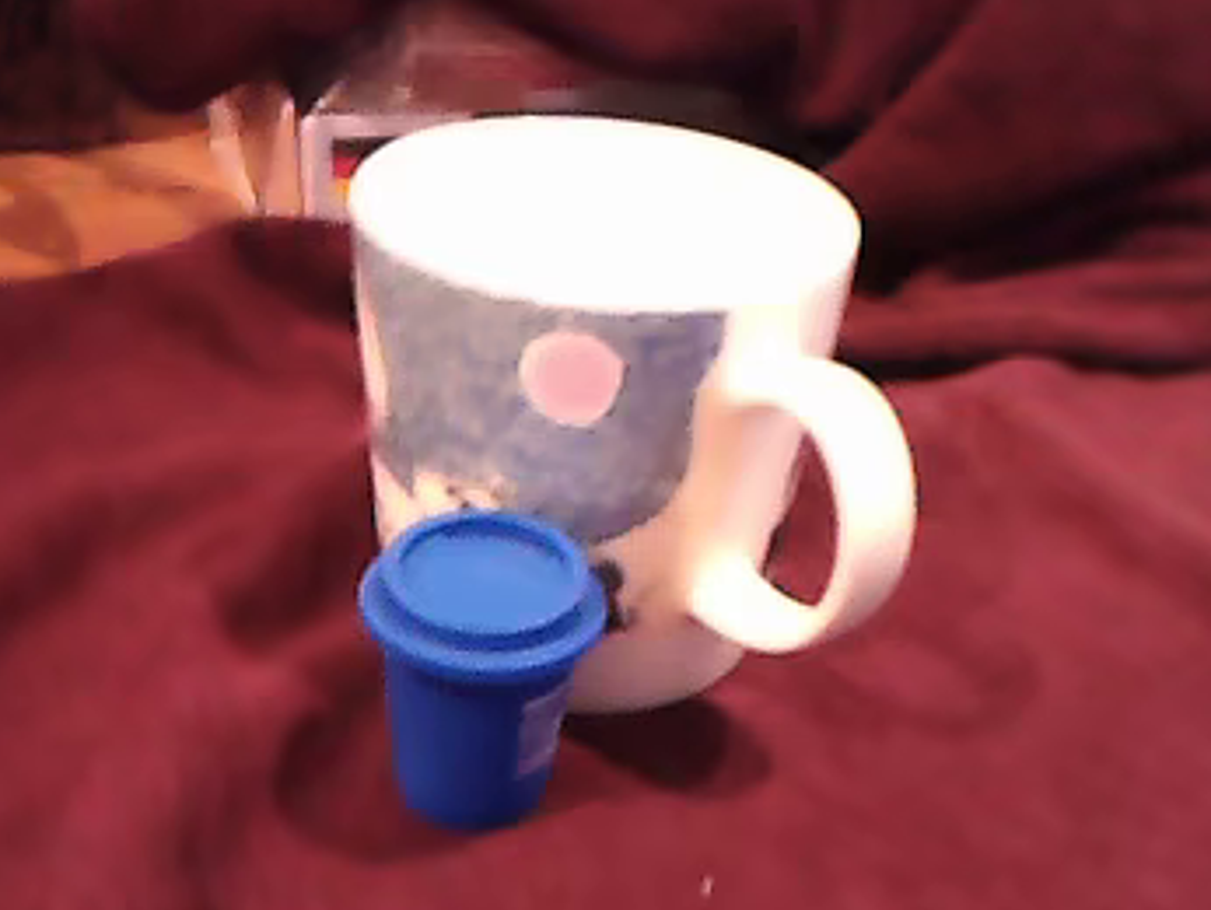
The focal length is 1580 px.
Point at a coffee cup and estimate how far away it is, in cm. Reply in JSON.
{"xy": [579, 365], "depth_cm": 23.1}
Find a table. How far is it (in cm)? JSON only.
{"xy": [1205, 852], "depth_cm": 25.6}
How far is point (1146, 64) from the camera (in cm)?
39.9
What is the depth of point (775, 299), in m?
0.234
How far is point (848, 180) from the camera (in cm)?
40.1
